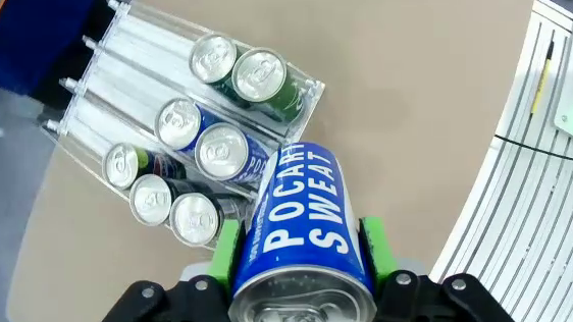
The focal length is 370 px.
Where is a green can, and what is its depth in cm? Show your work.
Location: (263, 81)
Edges: (256, 105), (285, 62)
Size in the image = √((285 - 256)² + (105 - 62)²) = 52 px
True size ≈ 4.7 cm
Depth = focal length × true size / size in the image = 370 × 4.7 / 52 = 33.4 cm
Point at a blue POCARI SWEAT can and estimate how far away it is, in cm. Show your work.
Location: (228, 155)
Edges: (223, 179), (239, 128)
Size in the image = √((239 - 223)² + (179 - 128)²) = 53 px
True size ≈ 4.8 cm
Depth = focal length × true size / size in the image = 370 × 4.8 / 53 = 33.5 cm
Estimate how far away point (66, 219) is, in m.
0.498
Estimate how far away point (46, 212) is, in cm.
50.8
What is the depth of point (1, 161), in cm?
160.7
